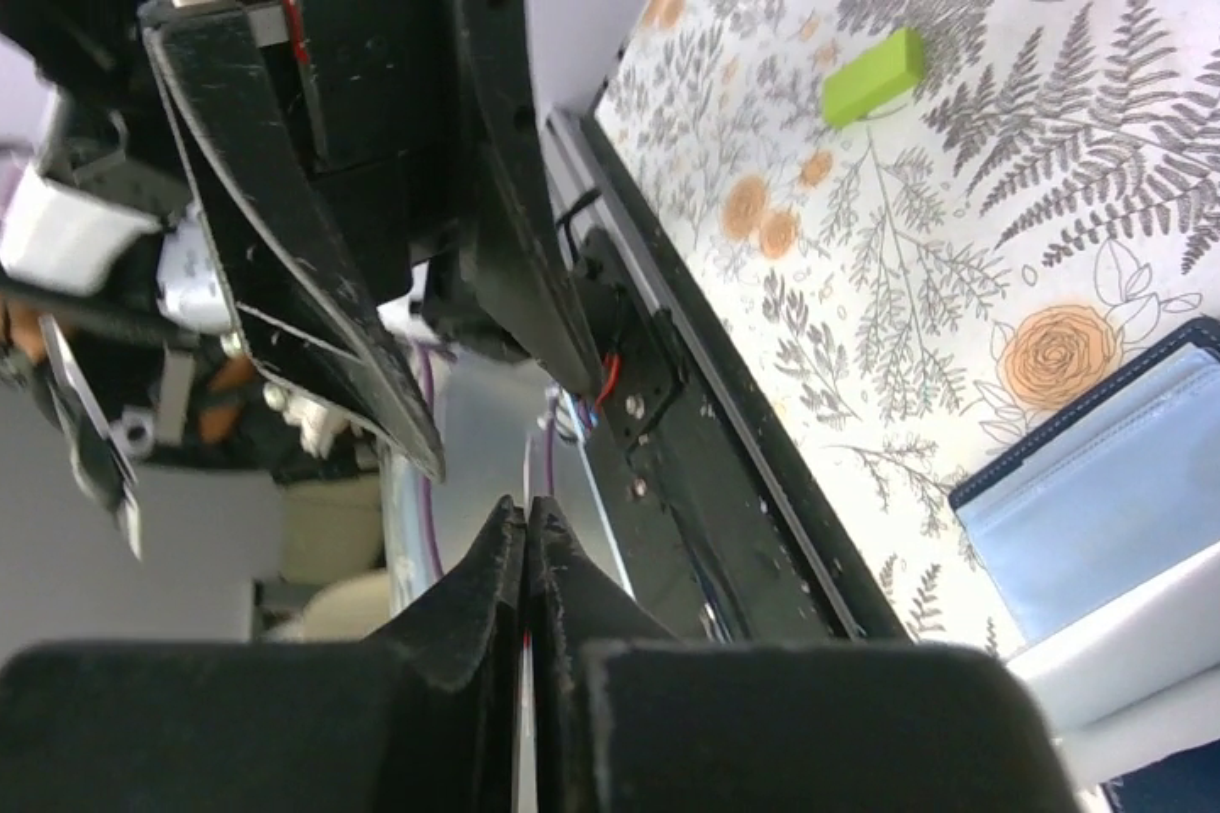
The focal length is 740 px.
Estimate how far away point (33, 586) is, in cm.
198.2
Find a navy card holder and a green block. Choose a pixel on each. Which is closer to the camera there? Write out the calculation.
Navy card holder: at (1109, 498), depth ≈ 23.3 cm
Green block: at (883, 71), depth ≈ 34.9 cm
Comparison: 23.3 < 34.9
Closer: navy card holder
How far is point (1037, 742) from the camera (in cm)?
3.1
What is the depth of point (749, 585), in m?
0.388
